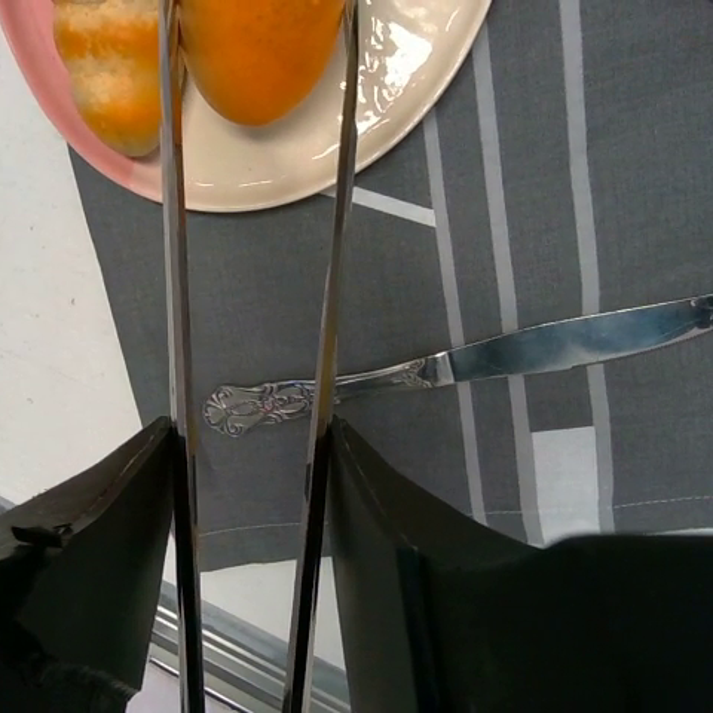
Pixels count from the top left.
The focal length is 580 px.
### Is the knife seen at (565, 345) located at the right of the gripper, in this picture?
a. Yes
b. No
a.

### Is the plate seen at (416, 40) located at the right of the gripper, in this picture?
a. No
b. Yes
b.

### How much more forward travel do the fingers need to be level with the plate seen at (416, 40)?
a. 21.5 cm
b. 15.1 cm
b.

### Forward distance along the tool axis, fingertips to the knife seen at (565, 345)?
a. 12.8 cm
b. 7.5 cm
b.

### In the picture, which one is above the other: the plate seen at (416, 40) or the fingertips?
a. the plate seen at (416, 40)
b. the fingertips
a.

